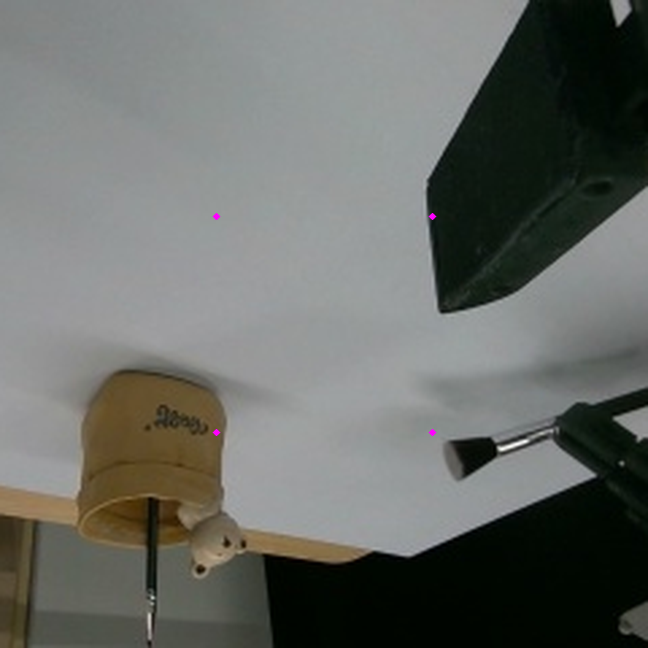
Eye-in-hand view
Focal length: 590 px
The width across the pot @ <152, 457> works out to 7.4cm.
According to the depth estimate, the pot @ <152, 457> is 30.0cm from the camera.
